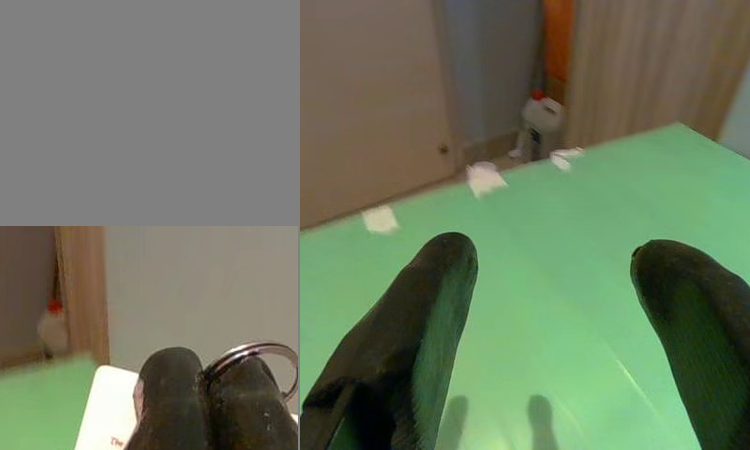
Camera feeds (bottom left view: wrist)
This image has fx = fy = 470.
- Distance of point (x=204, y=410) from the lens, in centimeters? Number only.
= 7.4
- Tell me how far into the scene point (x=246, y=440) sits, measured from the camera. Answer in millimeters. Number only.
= 64
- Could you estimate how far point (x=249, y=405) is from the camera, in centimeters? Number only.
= 7.0
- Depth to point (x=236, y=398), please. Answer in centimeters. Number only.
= 7.3
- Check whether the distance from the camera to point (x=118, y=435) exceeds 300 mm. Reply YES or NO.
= NO.
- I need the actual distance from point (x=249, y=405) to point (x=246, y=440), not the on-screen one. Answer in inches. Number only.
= 0.3
